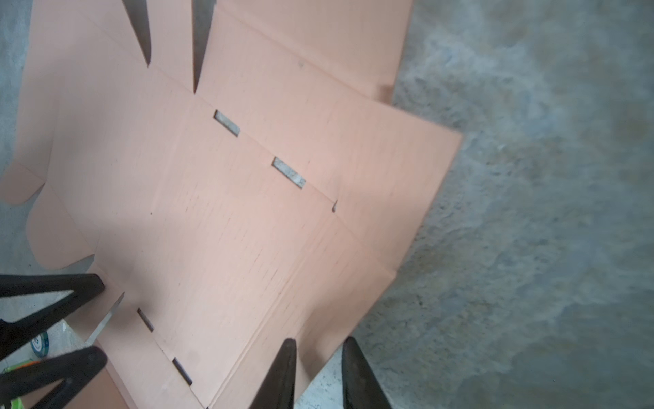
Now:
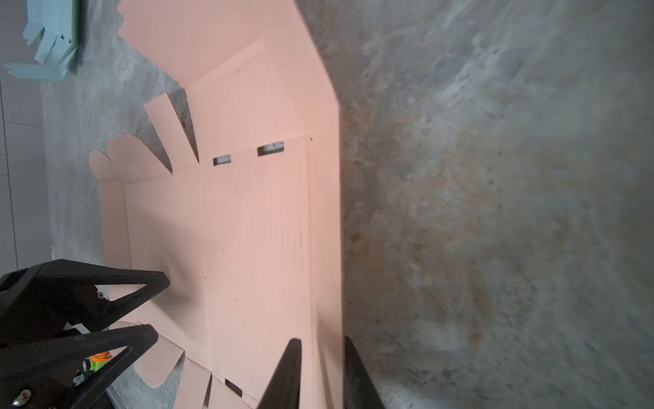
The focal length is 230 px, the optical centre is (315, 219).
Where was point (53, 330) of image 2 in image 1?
out of view
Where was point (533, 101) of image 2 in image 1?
out of view
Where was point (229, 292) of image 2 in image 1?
[152, 213]
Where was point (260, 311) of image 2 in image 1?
[182, 210]
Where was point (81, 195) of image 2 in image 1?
out of view
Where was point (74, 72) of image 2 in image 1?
out of view
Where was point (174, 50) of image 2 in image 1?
out of view
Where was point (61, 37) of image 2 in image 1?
out of view
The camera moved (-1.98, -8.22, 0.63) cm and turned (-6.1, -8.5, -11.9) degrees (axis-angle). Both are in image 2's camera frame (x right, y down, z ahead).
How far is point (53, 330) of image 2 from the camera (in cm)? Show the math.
In image 1: out of view, so can't triangulate
Depth ~ 17.1 cm
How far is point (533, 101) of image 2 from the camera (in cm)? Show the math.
In image 1: out of view, so can't triangulate
Depth ~ 7.0 cm
